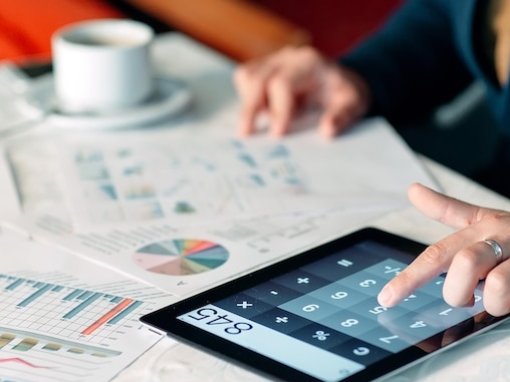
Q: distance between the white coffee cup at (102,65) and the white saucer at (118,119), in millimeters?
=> 57
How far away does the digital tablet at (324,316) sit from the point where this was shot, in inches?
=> 39.5
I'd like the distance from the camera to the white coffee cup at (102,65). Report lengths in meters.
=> 1.402
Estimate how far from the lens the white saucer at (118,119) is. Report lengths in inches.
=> 55.0
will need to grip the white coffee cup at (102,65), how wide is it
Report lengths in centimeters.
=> 9.5
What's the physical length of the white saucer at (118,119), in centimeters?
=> 16.1
